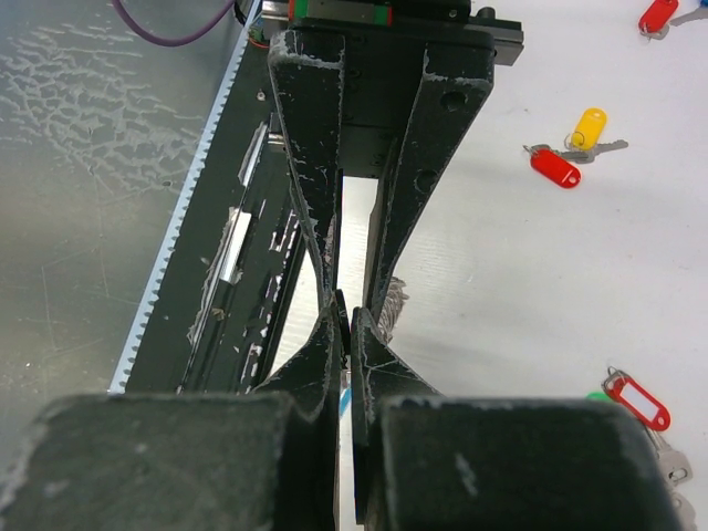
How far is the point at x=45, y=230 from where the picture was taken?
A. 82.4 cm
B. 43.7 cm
B. 43.7 cm

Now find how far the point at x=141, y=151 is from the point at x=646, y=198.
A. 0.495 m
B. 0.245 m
A. 0.495 m

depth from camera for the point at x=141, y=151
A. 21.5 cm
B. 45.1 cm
B. 45.1 cm

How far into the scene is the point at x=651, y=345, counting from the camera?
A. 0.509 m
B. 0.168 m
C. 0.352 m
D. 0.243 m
C. 0.352 m

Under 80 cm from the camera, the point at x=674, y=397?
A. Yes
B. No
A. Yes

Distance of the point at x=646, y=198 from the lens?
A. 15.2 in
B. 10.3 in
A. 15.2 in

